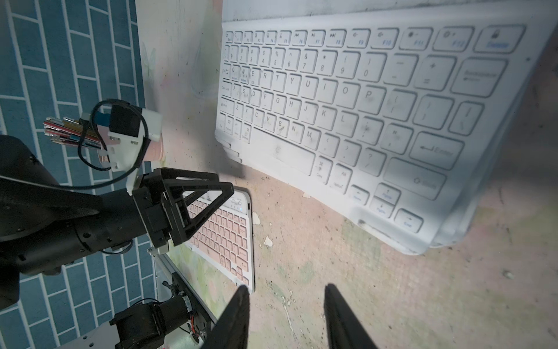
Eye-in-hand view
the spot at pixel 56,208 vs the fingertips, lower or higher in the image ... higher
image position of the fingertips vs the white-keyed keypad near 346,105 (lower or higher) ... lower
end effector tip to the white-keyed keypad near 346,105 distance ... 12 cm
